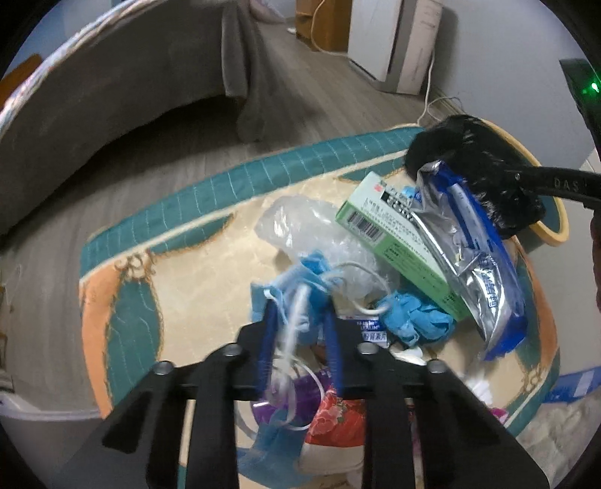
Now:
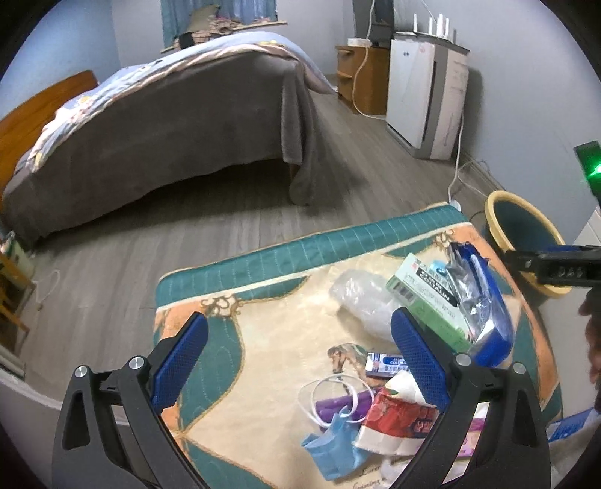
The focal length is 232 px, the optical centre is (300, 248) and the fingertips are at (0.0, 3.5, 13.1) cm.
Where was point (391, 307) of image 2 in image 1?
[347, 247]
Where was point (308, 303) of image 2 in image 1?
[237, 250]
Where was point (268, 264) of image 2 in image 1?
[186, 205]
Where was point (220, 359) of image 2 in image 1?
[139, 334]
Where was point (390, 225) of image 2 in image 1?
[345, 143]
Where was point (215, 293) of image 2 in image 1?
[128, 250]
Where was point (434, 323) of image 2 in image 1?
[413, 272]
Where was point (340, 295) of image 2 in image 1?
[266, 233]
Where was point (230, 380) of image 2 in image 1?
[151, 360]
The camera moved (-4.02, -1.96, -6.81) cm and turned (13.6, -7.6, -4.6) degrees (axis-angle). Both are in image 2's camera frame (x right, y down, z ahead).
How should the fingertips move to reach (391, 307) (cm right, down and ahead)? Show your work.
Same point in image 1: (347, 247)
Lens distortion: too large to triangulate
Depth ≈ 20.8 cm
Right of the camera ≈ 8.8 cm
Down from the camera ≈ 5.7 cm
Offset = (right, down, depth) - fingertips = (8.8, 5.7, 20.8) - (0.0, 3.5, 13.1) = (8.8, 2.2, 7.7) cm
Would the fingertips close on that exact spot? no
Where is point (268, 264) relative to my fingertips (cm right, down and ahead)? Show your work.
Same point in image 1: (186, 205)
Lens distortion: too large to triangulate
Depth ≈ 29.0 cm
Right of the camera = (x - centre x) · depth / focal length = (268 - 300) · 29.0 / 232 = -4.0 cm
Down from the camera = (y - centre y) · depth / focal length = (264 - 248) · 29.0 / 232 = 2.0 cm
Offset = (right, down, depth) - fingertips = (-4.0, 2.0, 29.0) - (0.0, 3.5, 13.1) = (-4.0, -1.5, 15.9) cm
Would the fingertips close on that exact spot? no
